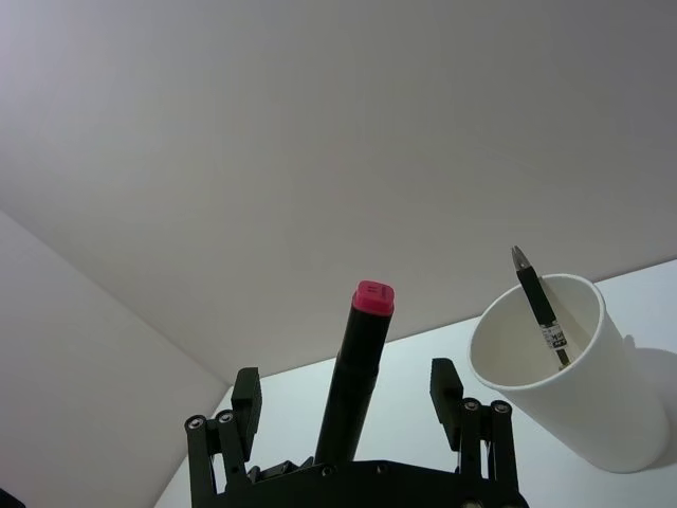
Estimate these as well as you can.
Q1. What distance separates the spot at pixel column 547, row 334 from the camera? Roughly is fine.
A1. about 0.27 m

Q2. What distance separates the spot at pixel column 600, row 409 from the camera? Roughly is fine.
A2. about 0.23 m

Q3. What distance separates the spot at pixel column 88, row 47 from the camera? Roughly is fine.
A3. about 0.43 m

